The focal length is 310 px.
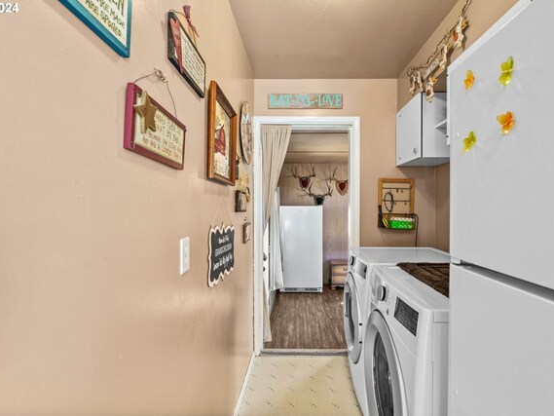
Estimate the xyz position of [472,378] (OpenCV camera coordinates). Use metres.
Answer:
(0.42, 0.36, 0.64)

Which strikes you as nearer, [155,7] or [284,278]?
[155,7]

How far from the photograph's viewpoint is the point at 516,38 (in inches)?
20.5

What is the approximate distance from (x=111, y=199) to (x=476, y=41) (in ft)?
5.61

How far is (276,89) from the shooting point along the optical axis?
266cm

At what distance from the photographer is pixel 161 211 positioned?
881mm

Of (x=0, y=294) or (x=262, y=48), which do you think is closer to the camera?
(x=0, y=294)

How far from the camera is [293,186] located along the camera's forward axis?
5.60 m

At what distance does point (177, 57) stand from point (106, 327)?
0.77 m

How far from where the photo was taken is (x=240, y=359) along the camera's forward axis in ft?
6.67

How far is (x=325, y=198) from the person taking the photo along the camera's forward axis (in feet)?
18.3

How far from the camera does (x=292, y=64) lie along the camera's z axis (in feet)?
7.78

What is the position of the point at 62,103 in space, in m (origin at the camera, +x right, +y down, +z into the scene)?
(-0.35, -0.17, 0.52)

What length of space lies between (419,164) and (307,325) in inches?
82.9

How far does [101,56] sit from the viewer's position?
2.01 feet

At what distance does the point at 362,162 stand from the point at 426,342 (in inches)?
74.0

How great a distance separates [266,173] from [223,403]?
1.86 m

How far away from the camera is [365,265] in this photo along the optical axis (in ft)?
5.70

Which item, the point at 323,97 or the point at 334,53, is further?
the point at 323,97

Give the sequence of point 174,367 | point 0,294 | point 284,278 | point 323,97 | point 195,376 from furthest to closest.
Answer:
point 284,278 > point 323,97 > point 195,376 > point 174,367 > point 0,294

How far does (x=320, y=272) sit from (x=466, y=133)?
434cm

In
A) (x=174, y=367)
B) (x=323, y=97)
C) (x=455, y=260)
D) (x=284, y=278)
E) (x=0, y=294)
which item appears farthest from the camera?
(x=284, y=278)

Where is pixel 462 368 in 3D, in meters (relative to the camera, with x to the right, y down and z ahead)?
(0.42, 0.36, 0.68)
